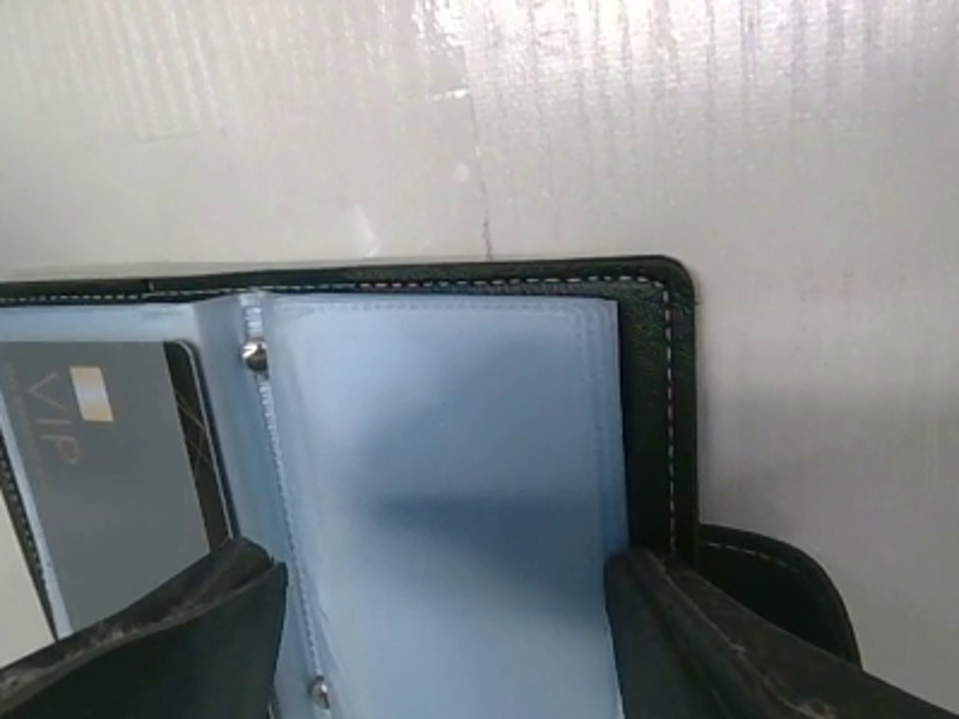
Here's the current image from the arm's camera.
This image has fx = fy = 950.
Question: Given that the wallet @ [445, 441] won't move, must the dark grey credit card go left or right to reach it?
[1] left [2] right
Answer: 2

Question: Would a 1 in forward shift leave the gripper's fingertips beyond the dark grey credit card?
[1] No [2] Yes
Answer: 1

